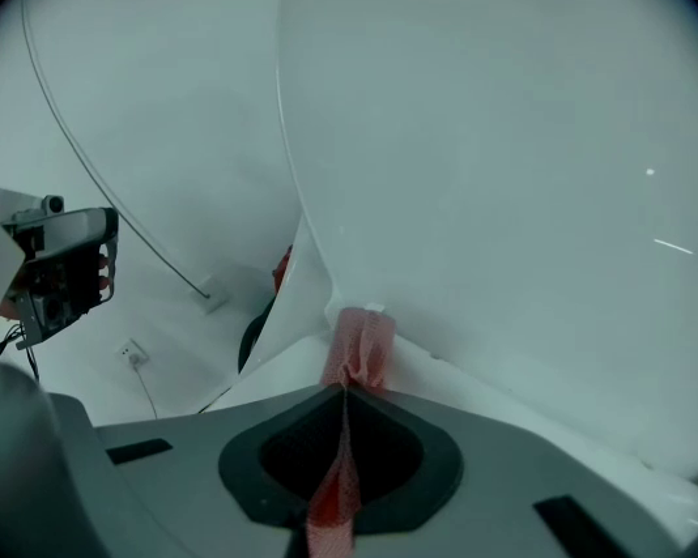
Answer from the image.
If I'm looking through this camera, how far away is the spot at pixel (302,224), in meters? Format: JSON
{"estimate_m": 0.173}
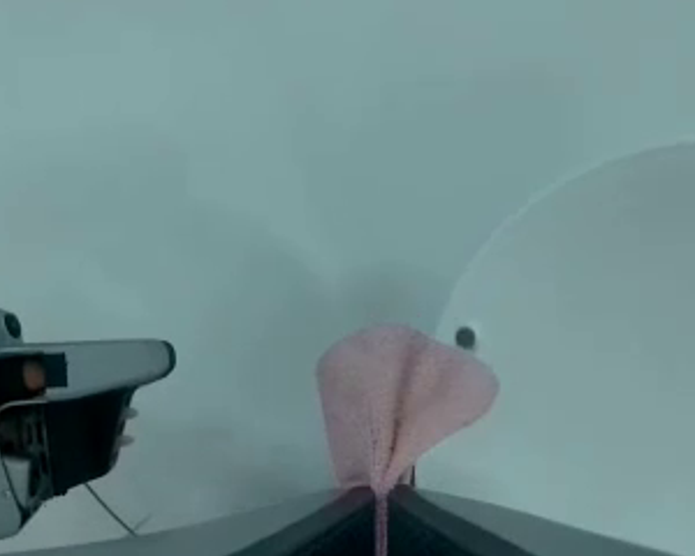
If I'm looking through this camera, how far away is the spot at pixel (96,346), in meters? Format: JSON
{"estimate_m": 0.188}
